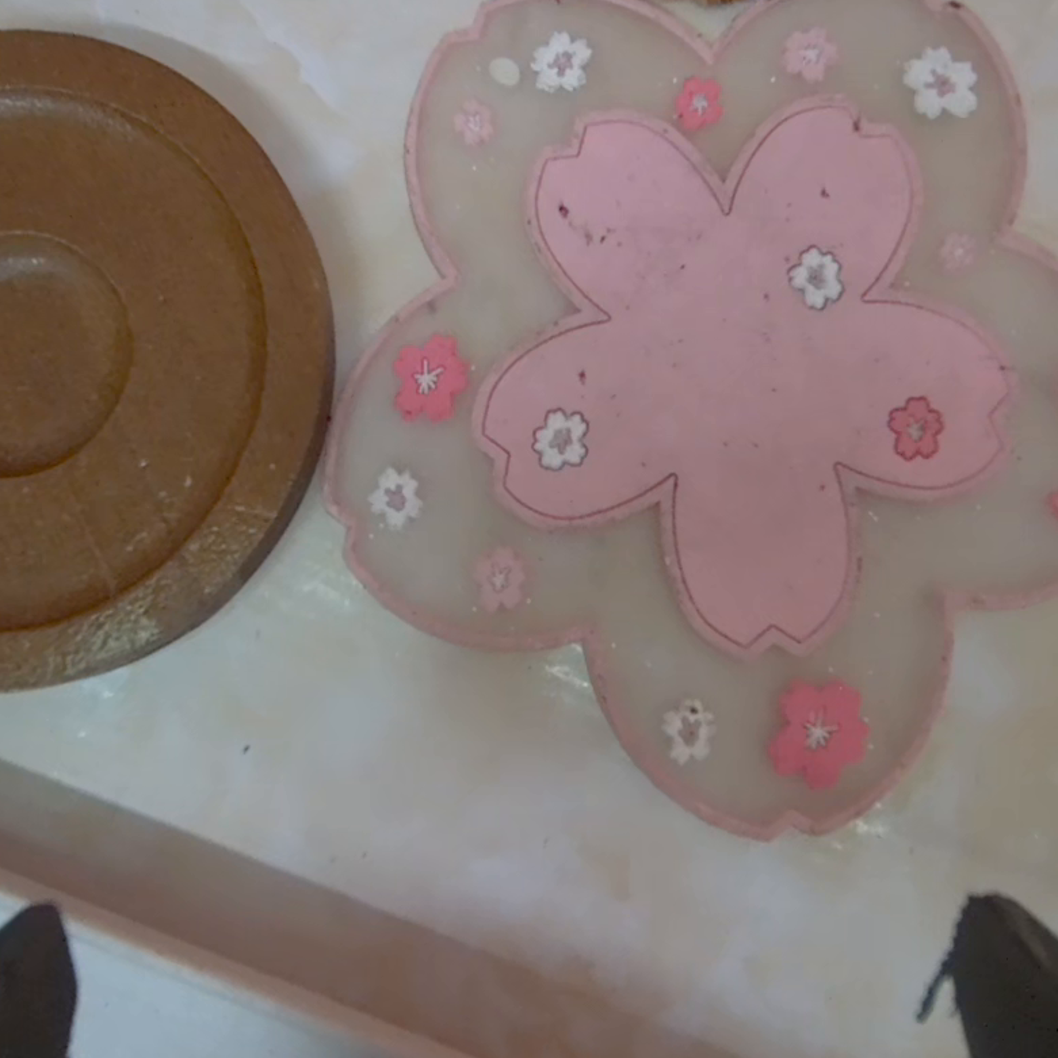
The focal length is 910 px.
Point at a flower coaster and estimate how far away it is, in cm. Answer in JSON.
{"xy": [748, 411], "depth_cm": 17.1}
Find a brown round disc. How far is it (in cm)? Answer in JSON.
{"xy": [7, 320], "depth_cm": 16.4}
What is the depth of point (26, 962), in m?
0.090
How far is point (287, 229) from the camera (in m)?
0.164
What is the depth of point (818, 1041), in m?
0.157
